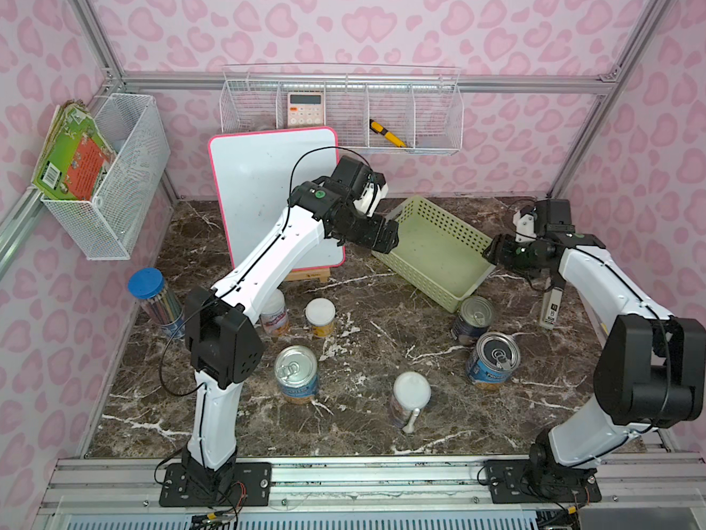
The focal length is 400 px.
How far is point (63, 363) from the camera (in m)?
0.81
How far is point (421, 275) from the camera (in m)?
0.96
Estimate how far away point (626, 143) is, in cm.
97.1
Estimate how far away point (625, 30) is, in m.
0.90
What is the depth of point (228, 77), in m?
0.94
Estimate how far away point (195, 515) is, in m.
0.73
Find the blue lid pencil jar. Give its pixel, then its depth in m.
(151, 291), 0.790 m
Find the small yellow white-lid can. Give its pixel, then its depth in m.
(320, 313), 0.907 m
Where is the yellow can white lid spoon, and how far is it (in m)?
(411, 390), 0.733 m
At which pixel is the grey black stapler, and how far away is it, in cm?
(551, 305), 95.1 cm
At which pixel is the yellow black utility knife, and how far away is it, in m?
(378, 127), 1.001 m
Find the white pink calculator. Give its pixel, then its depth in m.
(303, 109), 0.964 m
